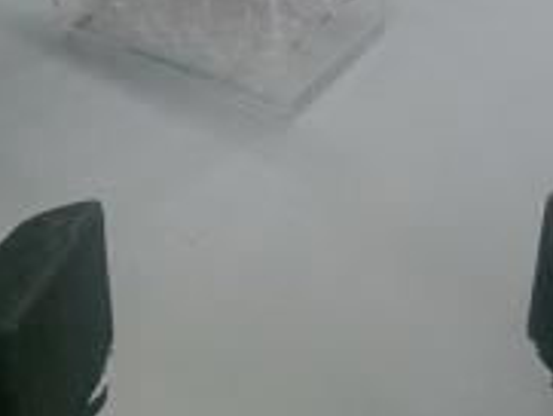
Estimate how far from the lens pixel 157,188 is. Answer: 27.4 centimetres.
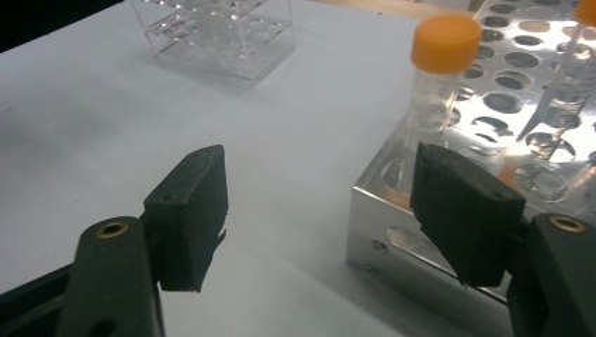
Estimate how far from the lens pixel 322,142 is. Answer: 25.3 centimetres.
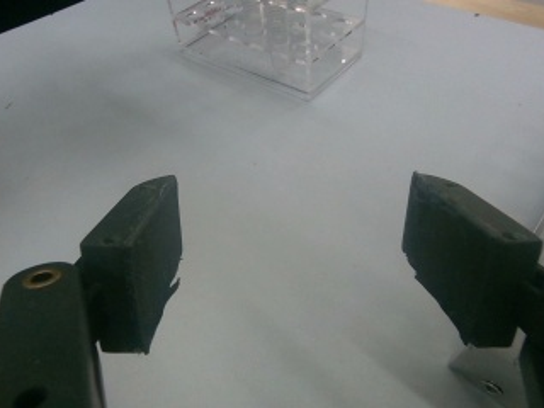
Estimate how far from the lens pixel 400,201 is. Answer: 22.2 centimetres.
